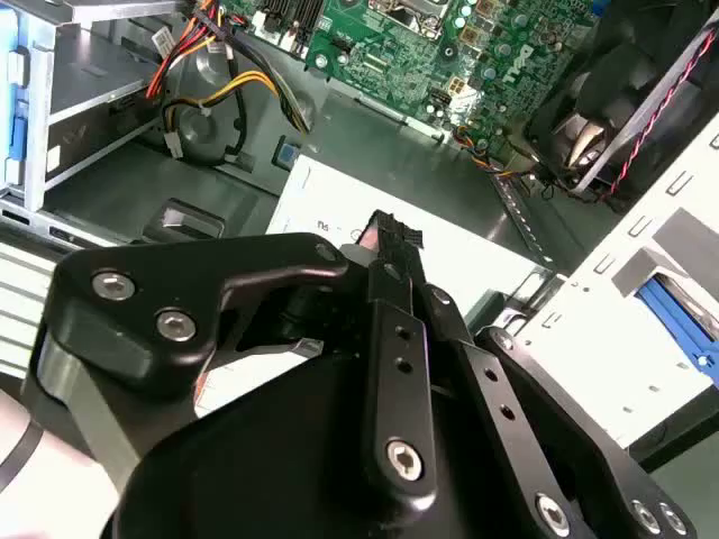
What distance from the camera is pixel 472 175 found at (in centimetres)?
30.5

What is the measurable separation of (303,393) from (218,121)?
1.025 ft

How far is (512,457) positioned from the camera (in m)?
0.072

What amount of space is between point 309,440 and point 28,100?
0.200 metres

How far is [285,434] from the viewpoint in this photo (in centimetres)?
6.8

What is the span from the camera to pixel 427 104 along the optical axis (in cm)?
31.8

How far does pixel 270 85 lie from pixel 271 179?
0.286ft

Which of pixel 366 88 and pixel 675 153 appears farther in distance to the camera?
pixel 366 88

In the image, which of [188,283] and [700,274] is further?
[700,274]

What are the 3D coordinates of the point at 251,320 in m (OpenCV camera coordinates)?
(-0.024, 0.012, 0.100)

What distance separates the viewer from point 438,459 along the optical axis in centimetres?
7.6

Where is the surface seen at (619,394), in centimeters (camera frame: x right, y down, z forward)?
(29.2, 14.2, 49.1)

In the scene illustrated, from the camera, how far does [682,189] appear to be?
18.2 cm

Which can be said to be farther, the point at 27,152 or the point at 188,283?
the point at 27,152

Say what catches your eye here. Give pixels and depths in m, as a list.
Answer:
- bright blue strip (673, 320): 0.325 m
- labelled power supply (472, 253): 0.221 m

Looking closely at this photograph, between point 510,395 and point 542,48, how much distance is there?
283mm

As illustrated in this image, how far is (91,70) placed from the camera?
0.857 ft

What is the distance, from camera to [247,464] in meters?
0.061
